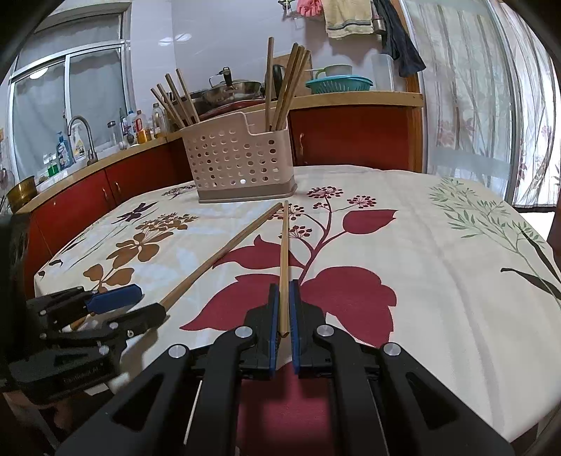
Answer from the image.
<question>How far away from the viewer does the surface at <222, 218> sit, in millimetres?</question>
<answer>300 millimetres</answer>
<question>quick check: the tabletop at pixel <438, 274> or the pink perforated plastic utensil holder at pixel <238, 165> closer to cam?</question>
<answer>The tabletop</answer>
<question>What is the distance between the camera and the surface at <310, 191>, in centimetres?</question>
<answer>34 centimetres</answer>
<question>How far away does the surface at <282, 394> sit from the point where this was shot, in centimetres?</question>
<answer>9 centimetres</answer>
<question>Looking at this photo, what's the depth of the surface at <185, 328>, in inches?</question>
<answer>5 inches</answer>
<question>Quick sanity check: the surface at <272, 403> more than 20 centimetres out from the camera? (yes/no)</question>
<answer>No</answer>
